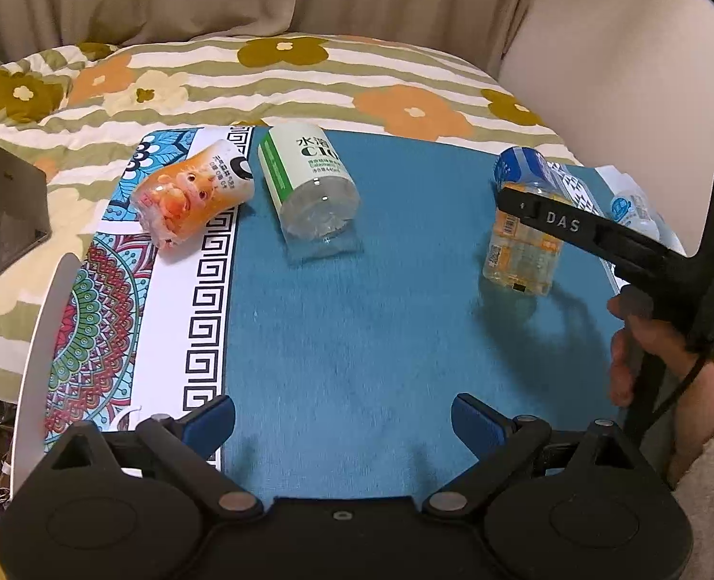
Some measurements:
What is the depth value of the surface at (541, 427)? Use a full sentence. The distance from the camera to the surface at (541, 427) is 8.7cm.
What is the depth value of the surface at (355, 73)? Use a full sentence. The distance from the camera to the surface at (355, 73) is 84.5cm.
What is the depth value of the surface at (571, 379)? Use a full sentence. The distance from the camera to the surface at (571, 379) is 25.4cm.
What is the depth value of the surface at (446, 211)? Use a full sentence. The distance from the camera to the surface at (446, 211) is 32.5cm.
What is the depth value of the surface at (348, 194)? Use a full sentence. The distance from the camera to the surface at (348, 194) is 25.4cm.
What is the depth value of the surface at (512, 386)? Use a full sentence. The distance from the camera to the surface at (512, 386) is 24.1cm.
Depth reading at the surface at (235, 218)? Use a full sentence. The surface at (235, 218) appears at a camera distance of 27.1cm.
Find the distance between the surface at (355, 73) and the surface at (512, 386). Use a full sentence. Going straight from the surface at (355, 73) to the surface at (512, 386) covers 90.0cm.
